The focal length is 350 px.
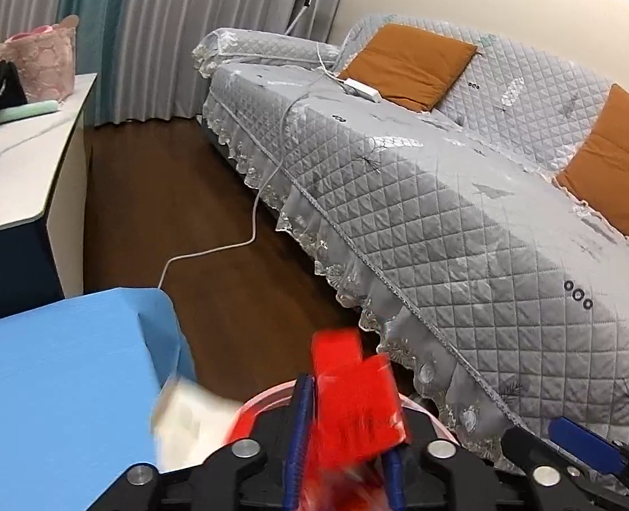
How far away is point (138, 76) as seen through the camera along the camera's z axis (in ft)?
5.39

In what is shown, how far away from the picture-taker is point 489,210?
0.46m

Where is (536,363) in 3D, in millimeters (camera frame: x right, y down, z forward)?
(304, 142, 393)

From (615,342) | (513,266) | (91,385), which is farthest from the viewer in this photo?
(513,266)

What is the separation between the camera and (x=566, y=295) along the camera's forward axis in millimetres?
359

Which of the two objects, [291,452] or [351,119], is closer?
[291,452]

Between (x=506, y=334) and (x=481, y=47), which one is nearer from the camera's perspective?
(x=506, y=334)

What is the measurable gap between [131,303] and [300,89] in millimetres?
858

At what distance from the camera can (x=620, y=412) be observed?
0.28 metres

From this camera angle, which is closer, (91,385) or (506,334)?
(91,385)

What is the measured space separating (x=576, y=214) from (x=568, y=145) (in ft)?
1.28

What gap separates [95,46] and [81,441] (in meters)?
2.00

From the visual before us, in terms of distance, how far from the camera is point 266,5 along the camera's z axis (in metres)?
1.77

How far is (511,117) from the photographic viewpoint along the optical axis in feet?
3.24

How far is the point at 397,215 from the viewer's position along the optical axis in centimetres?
59.3

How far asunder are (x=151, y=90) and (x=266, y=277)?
1.59m

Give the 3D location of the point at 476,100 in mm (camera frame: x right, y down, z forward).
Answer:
(571, -584, 1089)

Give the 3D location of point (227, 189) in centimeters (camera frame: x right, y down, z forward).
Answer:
(-32.5, -24.8, 126.0)

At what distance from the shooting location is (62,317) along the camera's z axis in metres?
0.27

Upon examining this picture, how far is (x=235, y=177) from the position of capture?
1360 mm

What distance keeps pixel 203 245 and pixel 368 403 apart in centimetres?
92.5

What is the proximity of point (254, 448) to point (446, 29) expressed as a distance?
1591mm

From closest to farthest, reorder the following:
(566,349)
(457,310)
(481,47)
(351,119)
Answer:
(566,349), (457,310), (351,119), (481,47)
